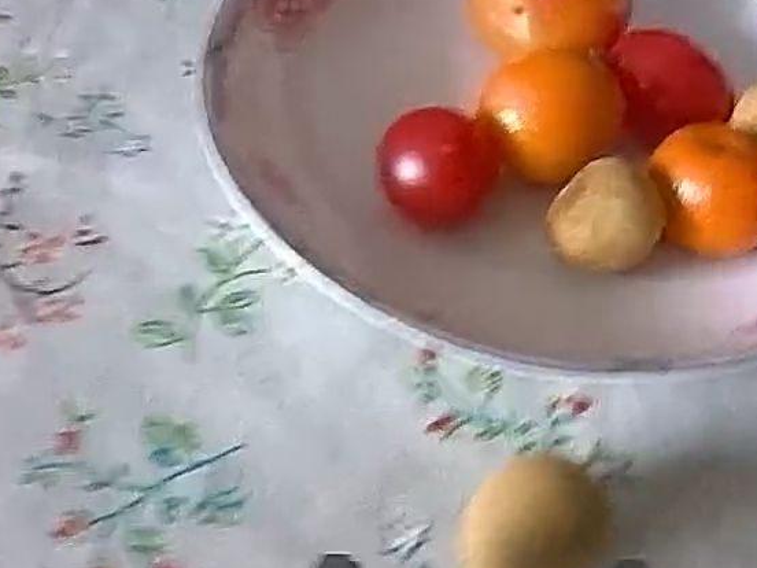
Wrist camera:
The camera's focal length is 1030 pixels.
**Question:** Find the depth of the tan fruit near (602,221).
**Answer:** Roughly 21.7 cm.

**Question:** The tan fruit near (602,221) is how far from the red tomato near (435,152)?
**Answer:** Roughly 3.9 cm.

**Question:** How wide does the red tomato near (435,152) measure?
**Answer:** Roughly 2.6 cm.

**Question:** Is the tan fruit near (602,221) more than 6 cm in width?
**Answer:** No.

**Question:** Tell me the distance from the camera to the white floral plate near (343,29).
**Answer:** Roughly 26.4 cm.

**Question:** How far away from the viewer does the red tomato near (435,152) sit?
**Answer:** Roughly 22.2 cm.

